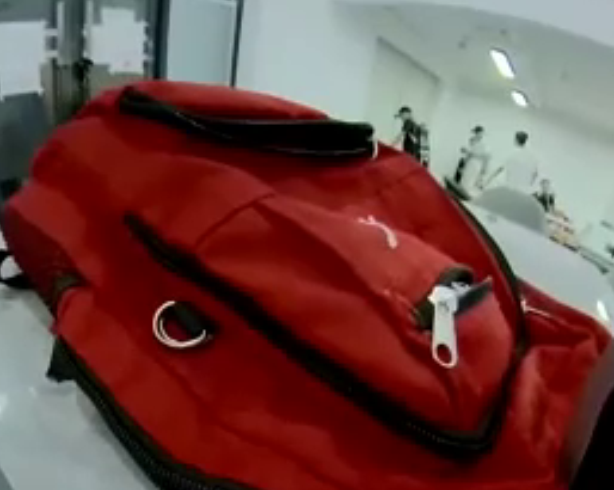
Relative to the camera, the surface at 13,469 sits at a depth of 9.9 cm.
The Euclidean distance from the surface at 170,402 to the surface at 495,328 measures 17.5 cm.
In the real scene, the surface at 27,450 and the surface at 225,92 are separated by 22.0 cm, point to point.
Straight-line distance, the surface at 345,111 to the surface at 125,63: 309.2 cm.
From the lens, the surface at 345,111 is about 532.8 cm away.
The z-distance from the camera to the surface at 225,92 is 22.3 cm.
